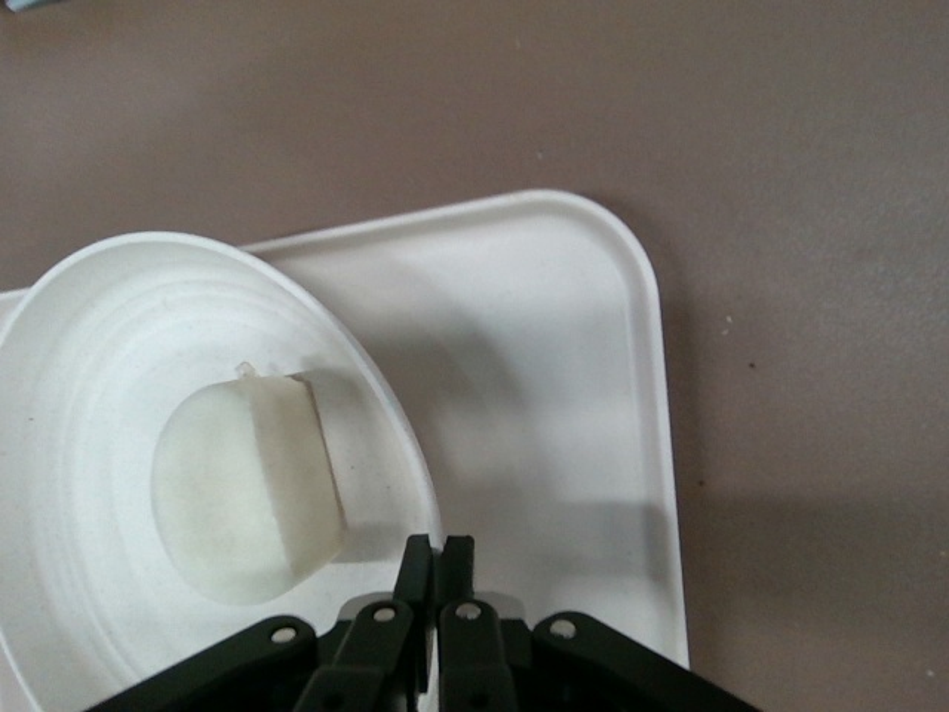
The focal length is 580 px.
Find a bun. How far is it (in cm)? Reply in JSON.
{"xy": [245, 482], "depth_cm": 15.9}
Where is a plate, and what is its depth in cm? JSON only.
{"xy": [89, 371], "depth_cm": 20.0}
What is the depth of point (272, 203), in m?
0.207
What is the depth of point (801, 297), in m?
0.151
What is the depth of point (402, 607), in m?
0.118
